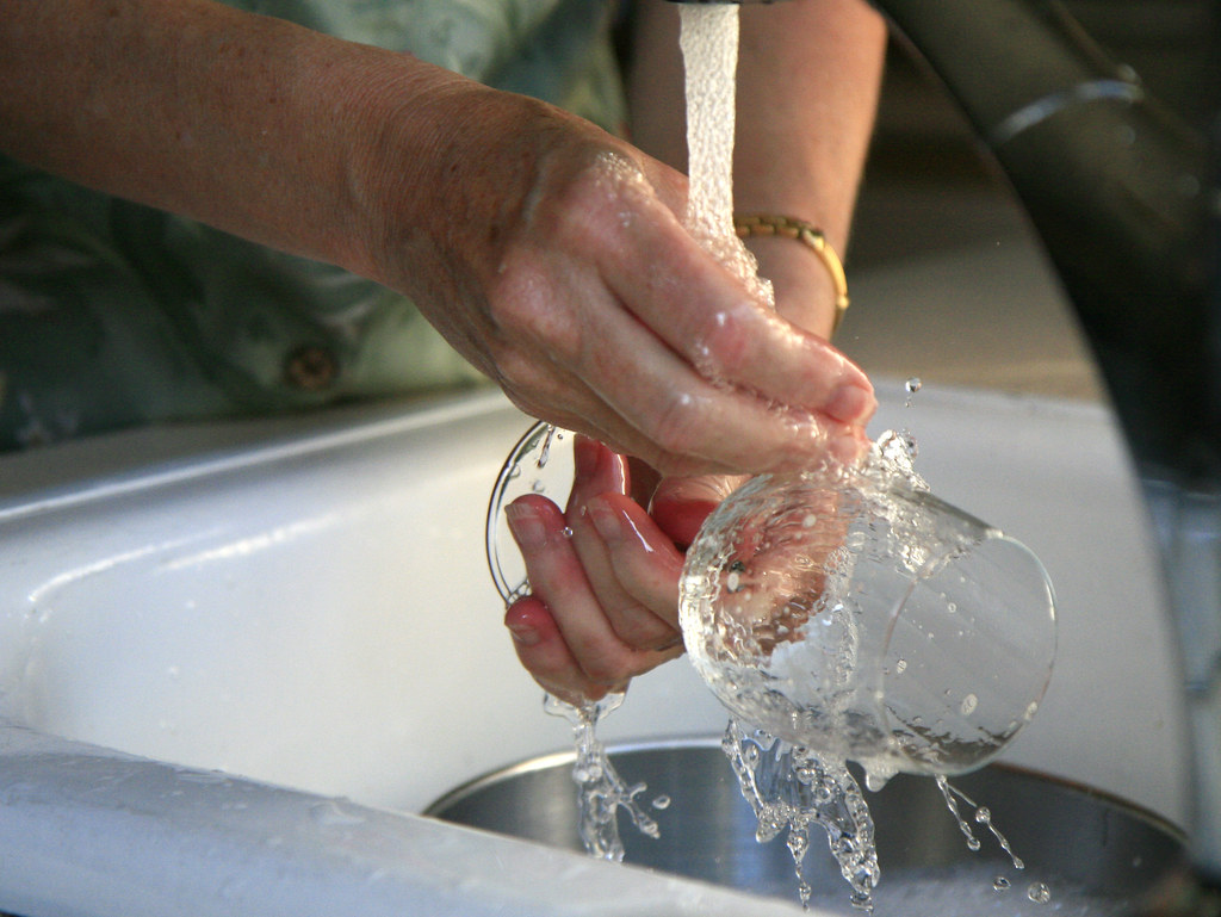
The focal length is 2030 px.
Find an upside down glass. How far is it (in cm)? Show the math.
Pixel: (867, 619)
Endpoints: (688, 553), (1047, 681)
Span in pixels = √((1047 - 688)² + (681 - 553)²) = 381 px
Physical span ≈ 8.5 cm
Depth = focal length × physical span / span in pixels = 2030 × 8.5 / 381 = 45.3 cm
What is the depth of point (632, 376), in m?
0.425
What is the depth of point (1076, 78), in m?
0.337
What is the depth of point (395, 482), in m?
0.657
